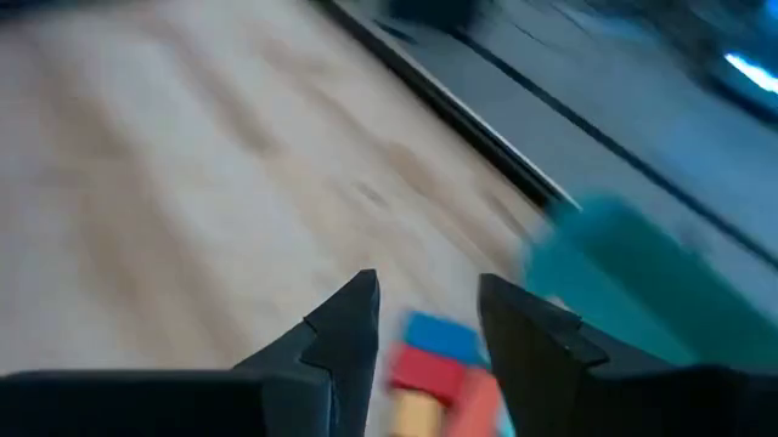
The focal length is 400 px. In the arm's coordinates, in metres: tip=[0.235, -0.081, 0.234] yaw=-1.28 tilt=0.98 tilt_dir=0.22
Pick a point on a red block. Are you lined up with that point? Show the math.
Red block: pixel (428, 363)
Going straight down, the gripper lands at: (377, 424)
Error right in the picture ≈ 0.036 m
Error up in the picture ≈ 0.039 m
Picture right, in the arm's axes = (cos(yaw), sin(yaw)) = (cos(-1.28), sin(-1.28)) = (0.287, -0.958)
Picture up, in the arm's axes = (-sin(yaw), cos(yaw)) = (0.958, 0.287)
Move = error right × picture right + error up × picture up = 0.036 × (0.287, -0.958) + 0.039 × (0.958, 0.287) = (0.048, -0.023) m
Goal = tip + move = (0.235, -0.081) + (0.048, -0.023) = (0.283, -0.104) m
Distance to move = √(0.048² + (-0.023)²) = 0.053 m
Lined up (within 0.02 m)? 0.053 ≥ 0.02, so no
